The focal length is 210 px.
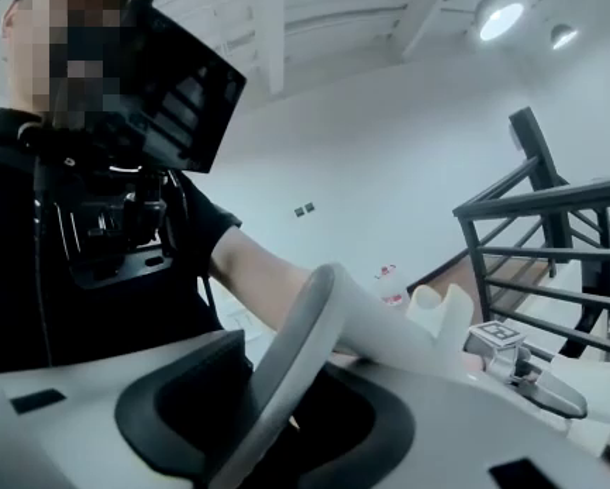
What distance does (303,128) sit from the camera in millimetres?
2159

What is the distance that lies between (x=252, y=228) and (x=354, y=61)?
7.979ft

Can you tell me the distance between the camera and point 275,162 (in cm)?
216.4

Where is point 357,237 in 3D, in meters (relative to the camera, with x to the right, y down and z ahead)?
(0.564, -0.074, 2.311)

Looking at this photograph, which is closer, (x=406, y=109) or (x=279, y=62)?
(x=279, y=62)

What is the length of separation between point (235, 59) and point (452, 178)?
2.795 meters

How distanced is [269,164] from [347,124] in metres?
0.989

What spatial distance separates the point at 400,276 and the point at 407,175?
113.9 centimetres

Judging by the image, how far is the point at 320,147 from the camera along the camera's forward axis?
86.48 inches

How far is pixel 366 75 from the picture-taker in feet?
7.145

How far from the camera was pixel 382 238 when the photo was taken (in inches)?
92.02

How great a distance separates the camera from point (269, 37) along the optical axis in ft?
4.103

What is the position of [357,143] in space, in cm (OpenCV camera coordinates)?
(60.4, -111.3, 223.1)

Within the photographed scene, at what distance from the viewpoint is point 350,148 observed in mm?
2228

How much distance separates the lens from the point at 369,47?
2152 millimetres
